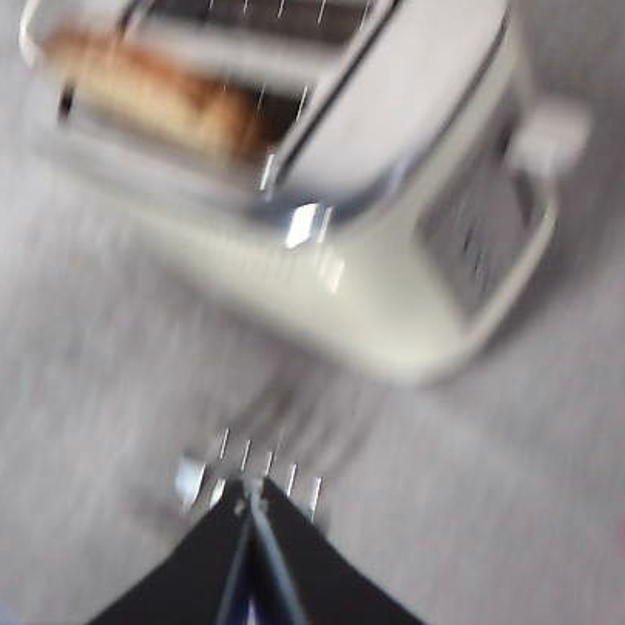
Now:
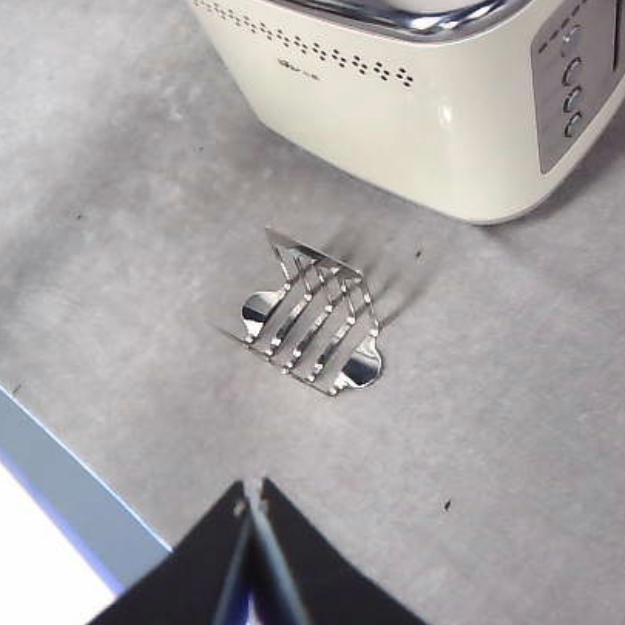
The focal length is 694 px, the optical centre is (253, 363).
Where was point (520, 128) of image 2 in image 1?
[425, 298]
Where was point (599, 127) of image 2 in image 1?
[524, 275]
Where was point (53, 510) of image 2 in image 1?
out of view
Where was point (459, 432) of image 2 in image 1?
hidden
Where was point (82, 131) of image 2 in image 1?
[18, 278]
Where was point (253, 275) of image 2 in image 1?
[188, 431]
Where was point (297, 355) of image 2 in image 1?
hidden
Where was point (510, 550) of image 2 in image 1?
out of view
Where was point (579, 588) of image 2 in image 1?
out of view
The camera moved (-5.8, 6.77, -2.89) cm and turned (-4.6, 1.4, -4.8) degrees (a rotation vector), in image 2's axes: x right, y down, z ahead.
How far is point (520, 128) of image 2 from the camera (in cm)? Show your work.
Same point in image 1: (425, 298)
Lens distortion: small
Corrected for the turn = (425, 298) rotated by (4.6, -1.4, 4.8) degrees = (416, 256)
Disparity in y = 256 − 128 = 128 px
Pixels from centre = 256 − 363 = -107 px
Depth = (focal length × move down − pixels from centre × move ahead) / disparity = (694 × 6.77 − (-107) × (-2.89)) / 128 = (4698.38 − 309.23) / 128 = 4389.15 / 128 = 34.3 cm
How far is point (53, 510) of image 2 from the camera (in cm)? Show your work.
Same point in image 1: out of view, so can't triangulate
Depth by eye ≈ 51.0 cm
